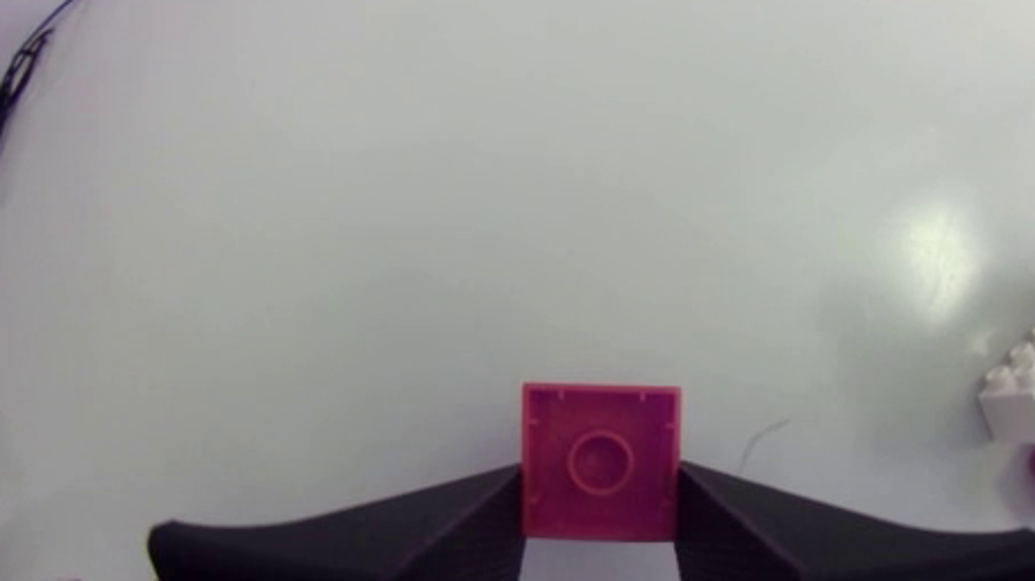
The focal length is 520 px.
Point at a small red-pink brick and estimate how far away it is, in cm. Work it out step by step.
Pixel: (602, 443)
Edge pixels: (522, 461), (676, 465)
Span in the image = sqrt((676 - 522)**2 + (465 - 461)**2) = 154 px
Real span ~ 3.0 cm
Depth = focal length * real span / span in the image = 520 * 3.0 / 154 = 10.1 cm
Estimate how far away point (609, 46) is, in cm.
16.6
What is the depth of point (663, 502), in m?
0.098
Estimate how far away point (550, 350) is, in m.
0.153
